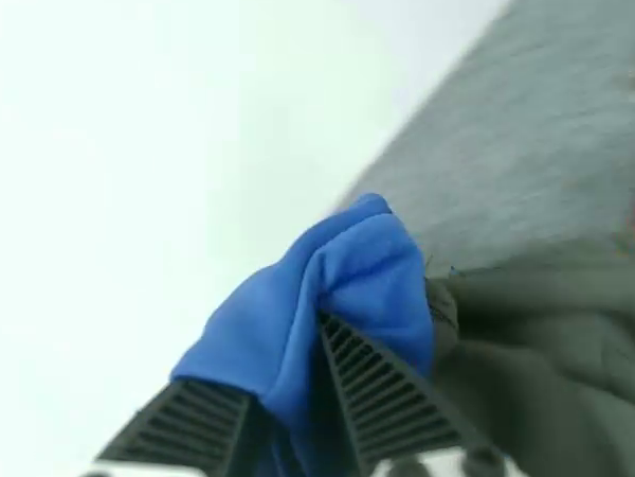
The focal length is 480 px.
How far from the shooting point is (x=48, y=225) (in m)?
0.357

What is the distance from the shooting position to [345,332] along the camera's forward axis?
0.120 m

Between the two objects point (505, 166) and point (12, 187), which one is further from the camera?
point (505, 166)

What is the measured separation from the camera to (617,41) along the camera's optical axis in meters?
0.496

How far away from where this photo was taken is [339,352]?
0.365 ft

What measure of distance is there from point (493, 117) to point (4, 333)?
0.496 metres

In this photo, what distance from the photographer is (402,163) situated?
53.5cm

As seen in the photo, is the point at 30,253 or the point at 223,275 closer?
the point at 30,253

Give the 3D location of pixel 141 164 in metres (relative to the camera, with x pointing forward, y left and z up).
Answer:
(0.382, 0.140, 0.058)

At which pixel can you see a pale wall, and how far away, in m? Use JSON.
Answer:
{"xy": [144, 145], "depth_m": 0.378}

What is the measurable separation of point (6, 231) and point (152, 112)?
134 millimetres

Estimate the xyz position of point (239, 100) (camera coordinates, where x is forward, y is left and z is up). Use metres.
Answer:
(0.412, 0.067, 0.118)

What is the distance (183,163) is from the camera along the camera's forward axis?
0.403m

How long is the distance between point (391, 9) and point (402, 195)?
183 millimetres

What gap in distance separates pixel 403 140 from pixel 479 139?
8.6cm

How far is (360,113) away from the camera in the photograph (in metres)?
0.498

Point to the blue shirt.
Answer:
[351,262]

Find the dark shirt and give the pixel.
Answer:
[545, 357]

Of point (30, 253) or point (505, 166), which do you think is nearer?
point (30, 253)

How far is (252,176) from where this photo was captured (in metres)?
0.449
